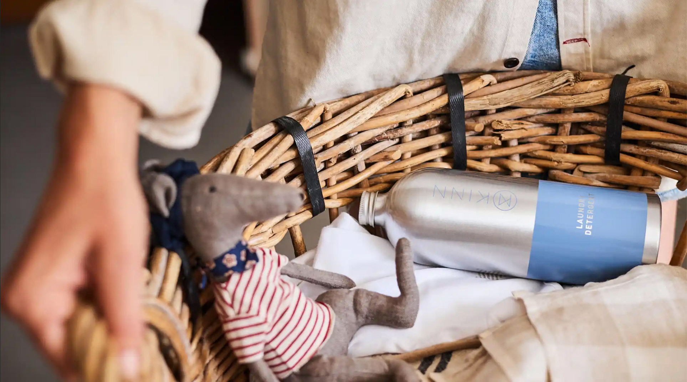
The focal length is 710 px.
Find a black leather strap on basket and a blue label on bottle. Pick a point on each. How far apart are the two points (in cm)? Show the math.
Black leather strap on basket: at (305, 162), depth ≈ 58.9 cm
Blue label on bottle: at (586, 232), depth ≈ 58.6 cm
Gap in the image plane ≈ 23.8 cm
Depth gap = 58.9 - 58.6 = 0.3 cm
Distance = sqrt(gap in the image plane^2 + depth gap^2) = sqrt(23.8^2 + 0.3^2) = 23.8 cm
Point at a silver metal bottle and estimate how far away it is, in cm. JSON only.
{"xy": [517, 224], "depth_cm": 58.9}
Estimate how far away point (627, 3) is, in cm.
62.9
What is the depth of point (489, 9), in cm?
61.0
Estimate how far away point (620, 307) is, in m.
0.54
